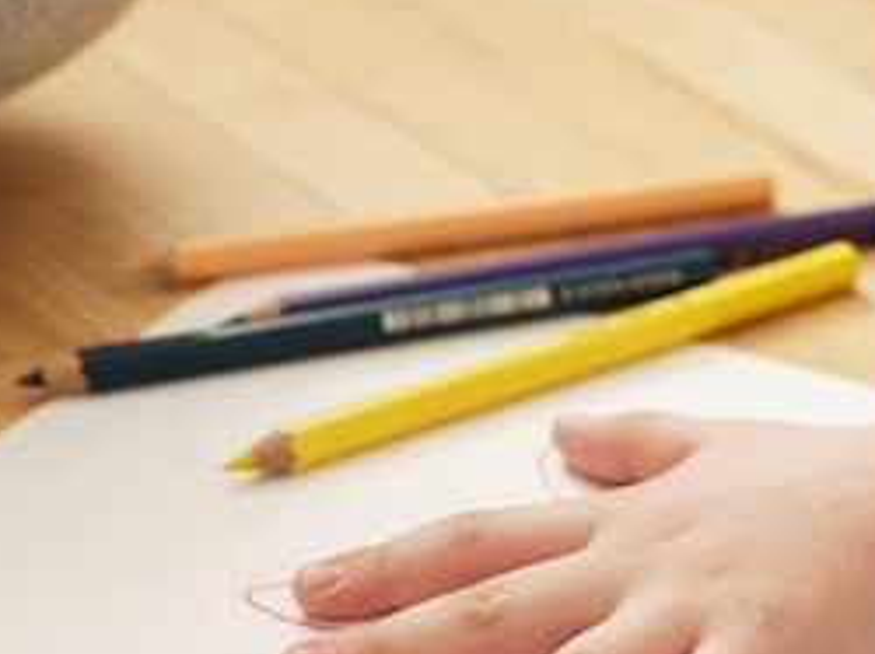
**Which sits closer to the camera, the dark purple pencil @ (719, 239) or the point at (330, 12), in this frame?**
The dark purple pencil @ (719, 239)

**Report the depth value at the yellow pencil @ (558, 361). Answer in cm.**
93.0 cm

**Compute the norm of the vector from the colored pencil @ (376, 320) to the dark purple pencil @ (719, 239). Answer in cm.**
9.2 cm

